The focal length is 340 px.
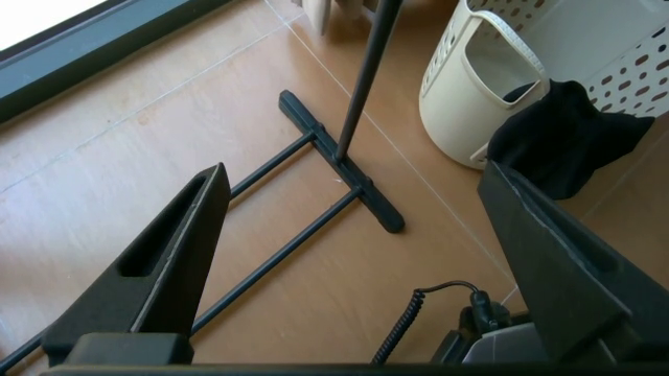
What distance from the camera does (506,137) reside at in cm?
52.0

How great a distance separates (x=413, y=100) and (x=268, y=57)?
37.0cm

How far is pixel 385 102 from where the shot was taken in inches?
32.59

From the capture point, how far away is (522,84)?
2.793 feet

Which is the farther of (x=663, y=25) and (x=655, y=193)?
(x=655, y=193)

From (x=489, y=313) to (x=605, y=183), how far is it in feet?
1.985

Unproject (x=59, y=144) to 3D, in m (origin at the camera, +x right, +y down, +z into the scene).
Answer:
(-0.584, -0.095, 0.727)

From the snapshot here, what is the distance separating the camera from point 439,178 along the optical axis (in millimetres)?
787

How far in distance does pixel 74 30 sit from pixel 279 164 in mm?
541

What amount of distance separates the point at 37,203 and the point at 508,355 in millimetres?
892

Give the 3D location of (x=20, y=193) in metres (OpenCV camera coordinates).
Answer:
(-0.637, 0.010, 0.694)

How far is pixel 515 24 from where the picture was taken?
0.779 meters

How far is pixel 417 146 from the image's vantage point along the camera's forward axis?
80.3 centimetres

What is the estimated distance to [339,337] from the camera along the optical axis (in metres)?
0.675

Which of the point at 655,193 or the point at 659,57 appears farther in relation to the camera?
the point at 655,193

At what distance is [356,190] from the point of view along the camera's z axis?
740 mm

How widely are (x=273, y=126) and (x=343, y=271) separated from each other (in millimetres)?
358

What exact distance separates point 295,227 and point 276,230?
0.040m

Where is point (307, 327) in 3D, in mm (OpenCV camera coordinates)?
(-45, 276, 675)

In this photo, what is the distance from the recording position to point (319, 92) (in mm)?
817
